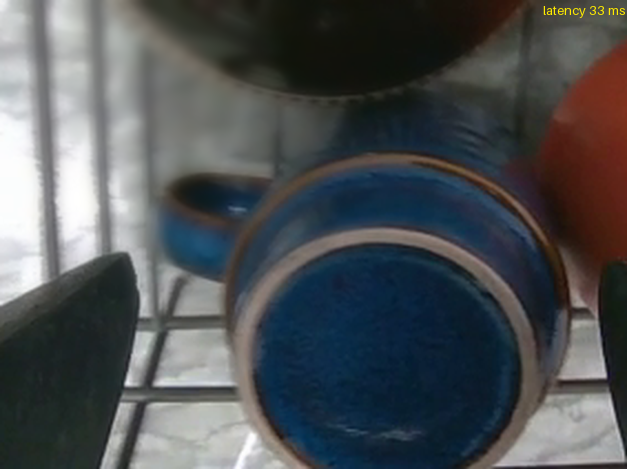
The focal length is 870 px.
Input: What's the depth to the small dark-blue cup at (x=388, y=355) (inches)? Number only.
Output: 5.6
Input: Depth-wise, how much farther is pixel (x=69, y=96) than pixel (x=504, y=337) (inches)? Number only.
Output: 3.6
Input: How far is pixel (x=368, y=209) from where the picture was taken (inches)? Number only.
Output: 5.6
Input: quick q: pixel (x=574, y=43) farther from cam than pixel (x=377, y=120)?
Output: yes
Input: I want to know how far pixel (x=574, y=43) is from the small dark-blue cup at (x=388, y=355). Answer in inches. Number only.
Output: 5.0
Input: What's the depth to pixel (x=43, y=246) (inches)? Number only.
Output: 9.5
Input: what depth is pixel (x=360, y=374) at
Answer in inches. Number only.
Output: 5.7
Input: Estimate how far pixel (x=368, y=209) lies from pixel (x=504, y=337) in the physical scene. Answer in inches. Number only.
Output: 1.2
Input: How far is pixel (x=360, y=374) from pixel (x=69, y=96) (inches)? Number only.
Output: 4.9
